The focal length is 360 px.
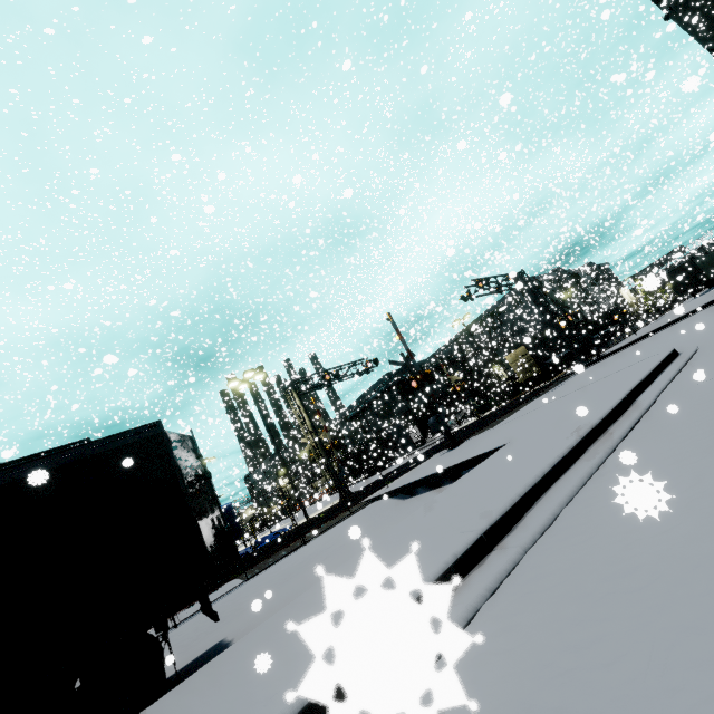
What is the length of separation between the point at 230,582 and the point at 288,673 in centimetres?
1028

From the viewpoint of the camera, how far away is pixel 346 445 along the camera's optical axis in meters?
62.5

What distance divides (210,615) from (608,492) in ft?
20.1

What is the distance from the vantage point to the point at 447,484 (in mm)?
10883

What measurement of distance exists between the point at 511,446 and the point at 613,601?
622cm

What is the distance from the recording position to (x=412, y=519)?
6.24m

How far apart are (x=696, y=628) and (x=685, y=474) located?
199 cm

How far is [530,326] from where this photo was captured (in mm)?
63438

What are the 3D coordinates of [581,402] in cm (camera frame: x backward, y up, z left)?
(-900, -114, -567)

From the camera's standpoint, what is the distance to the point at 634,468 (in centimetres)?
398

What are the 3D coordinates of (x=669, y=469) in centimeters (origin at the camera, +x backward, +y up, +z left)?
(-350, -110, -307)

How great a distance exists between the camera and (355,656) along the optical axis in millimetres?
202

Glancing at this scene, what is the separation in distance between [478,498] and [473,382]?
175ft

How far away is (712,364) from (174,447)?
400 inches

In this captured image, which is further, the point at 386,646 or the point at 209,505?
the point at 209,505

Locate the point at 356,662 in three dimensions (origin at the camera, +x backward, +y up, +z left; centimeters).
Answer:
(-20, -17, 0)

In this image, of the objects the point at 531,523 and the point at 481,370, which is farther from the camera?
the point at 481,370

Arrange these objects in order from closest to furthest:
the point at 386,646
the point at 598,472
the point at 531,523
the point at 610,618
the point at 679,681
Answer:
the point at 386,646
the point at 679,681
the point at 610,618
the point at 531,523
the point at 598,472

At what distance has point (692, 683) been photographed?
4.88 feet

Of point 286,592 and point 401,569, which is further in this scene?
point 286,592

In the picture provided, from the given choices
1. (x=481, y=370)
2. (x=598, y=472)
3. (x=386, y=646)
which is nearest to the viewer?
(x=386, y=646)

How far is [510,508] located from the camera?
4.08 meters

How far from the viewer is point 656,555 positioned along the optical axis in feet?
7.78
